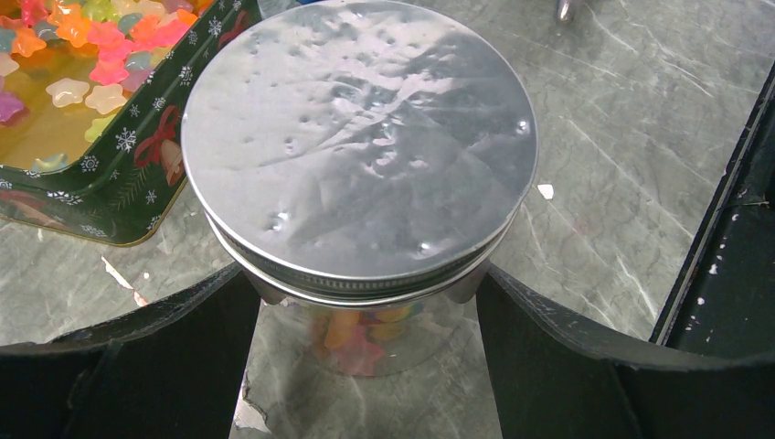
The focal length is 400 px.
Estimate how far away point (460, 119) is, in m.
0.093
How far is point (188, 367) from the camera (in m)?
0.091
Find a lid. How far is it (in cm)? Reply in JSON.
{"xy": [359, 141], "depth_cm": 8.9}
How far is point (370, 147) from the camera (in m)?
0.088
